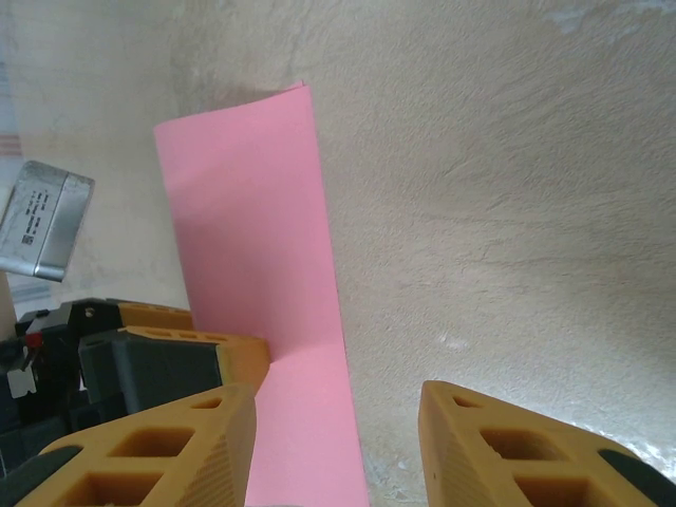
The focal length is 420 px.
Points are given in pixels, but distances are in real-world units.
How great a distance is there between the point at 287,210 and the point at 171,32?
13.5 cm

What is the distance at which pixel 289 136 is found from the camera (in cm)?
17.6

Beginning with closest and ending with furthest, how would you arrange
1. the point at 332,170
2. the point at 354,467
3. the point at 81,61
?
the point at 332,170 → the point at 354,467 → the point at 81,61

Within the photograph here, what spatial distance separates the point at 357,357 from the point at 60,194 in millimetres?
131

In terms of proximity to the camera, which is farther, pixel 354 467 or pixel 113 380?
pixel 354 467

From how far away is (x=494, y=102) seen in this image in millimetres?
114

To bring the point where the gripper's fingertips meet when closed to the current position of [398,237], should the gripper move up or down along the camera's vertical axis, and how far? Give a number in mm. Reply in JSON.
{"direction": "up", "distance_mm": 39}

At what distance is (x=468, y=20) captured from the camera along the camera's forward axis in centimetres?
11.5

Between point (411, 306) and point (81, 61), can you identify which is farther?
point (81, 61)

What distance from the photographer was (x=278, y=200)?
188 millimetres

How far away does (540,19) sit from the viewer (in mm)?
103

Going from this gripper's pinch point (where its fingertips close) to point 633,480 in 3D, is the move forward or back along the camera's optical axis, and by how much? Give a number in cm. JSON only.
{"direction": "back", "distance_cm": 3.8}

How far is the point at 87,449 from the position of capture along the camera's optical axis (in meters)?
0.06

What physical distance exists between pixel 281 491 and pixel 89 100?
13.26 inches

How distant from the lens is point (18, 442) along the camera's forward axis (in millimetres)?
137

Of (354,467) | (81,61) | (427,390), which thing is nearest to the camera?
(427,390)

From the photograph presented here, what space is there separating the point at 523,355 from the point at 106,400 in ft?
0.46

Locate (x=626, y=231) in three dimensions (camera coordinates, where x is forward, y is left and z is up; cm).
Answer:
(9.8, -6.9, 0.5)

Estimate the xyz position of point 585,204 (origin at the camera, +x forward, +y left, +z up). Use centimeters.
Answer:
(10.3, -6.2, 1.2)

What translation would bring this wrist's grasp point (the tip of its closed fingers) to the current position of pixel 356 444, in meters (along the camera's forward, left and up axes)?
(0.085, -0.008, -0.050)

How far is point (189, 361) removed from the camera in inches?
6.16

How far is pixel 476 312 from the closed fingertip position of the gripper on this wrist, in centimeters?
5.7

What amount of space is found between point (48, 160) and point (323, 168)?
0.47m

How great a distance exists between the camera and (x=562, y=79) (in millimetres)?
102

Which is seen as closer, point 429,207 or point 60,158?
point 429,207

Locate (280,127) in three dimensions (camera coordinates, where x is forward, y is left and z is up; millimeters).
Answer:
(180, 24, 53)

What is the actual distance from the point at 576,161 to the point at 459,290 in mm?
50
